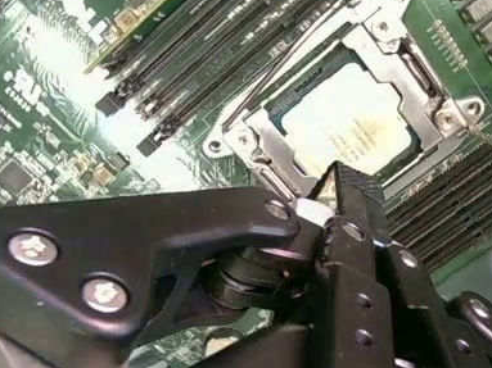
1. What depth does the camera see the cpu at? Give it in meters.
0.208 m
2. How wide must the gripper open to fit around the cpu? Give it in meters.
0.048 m
